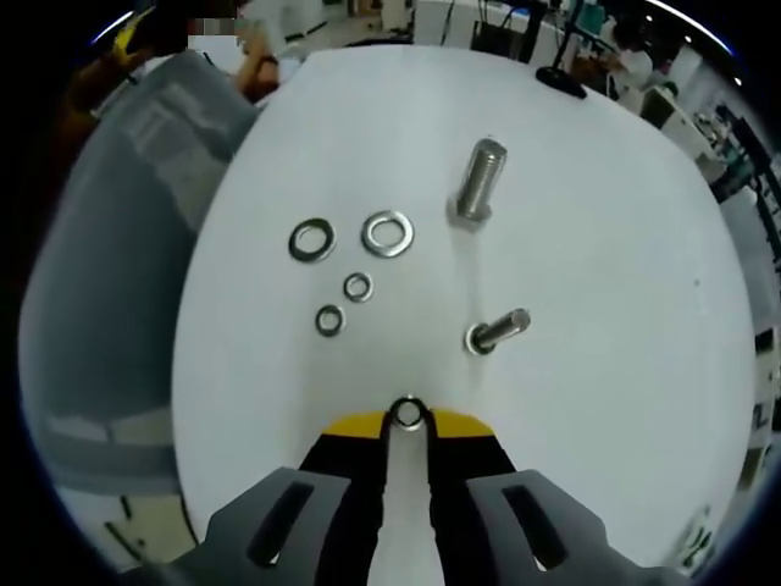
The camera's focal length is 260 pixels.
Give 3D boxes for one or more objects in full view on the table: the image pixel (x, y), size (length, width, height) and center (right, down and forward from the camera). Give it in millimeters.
- metal bolt: [488, 158], [22, 19, 67], [55, -64, 147] mm
- metal bolt: [481, 338], [18, 15, 60], [52, 19, 122] mm

